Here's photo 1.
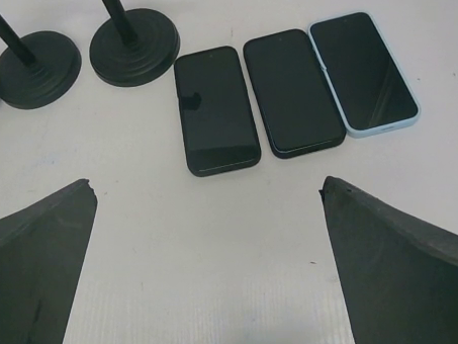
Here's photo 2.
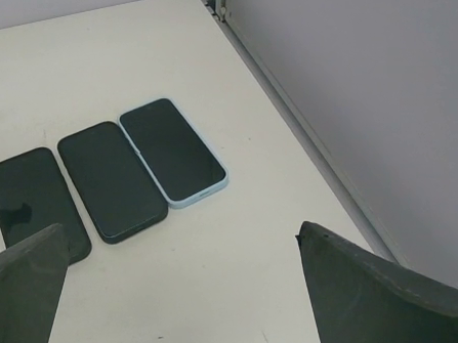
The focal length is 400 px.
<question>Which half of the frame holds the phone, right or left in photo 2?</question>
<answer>left</answer>
